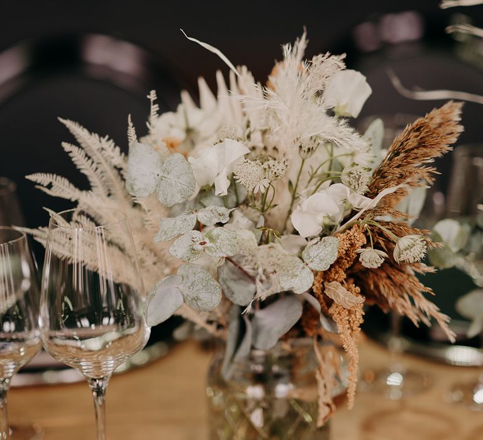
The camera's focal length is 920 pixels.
1. Please tell me the depth of the clear wine glass at column 91, row 297 as seen from the camera. Answer in a sentence.
The distance between the lens and the clear wine glass at column 91, row 297 is 75.6 centimeters.
2. What's the camera's distance to the surface at column 344, row 266? Answer in a sentence.
Seen from the camera, the surface at column 344, row 266 lies at a depth of 75.0 centimeters.
3. Next, the distance between the dried floral bouquet at column 270, row 207 and the white sweet pea flower at column 326, row 209. Answer in a sentence.
The dried floral bouquet at column 270, row 207 and the white sweet pea flower at column 326, row 209 sit about 4.7 centimeters from each other.
4. how about the white sweet pea flower at column 326, row 209, is it farther than 39 centimeters from the camera
Yes.
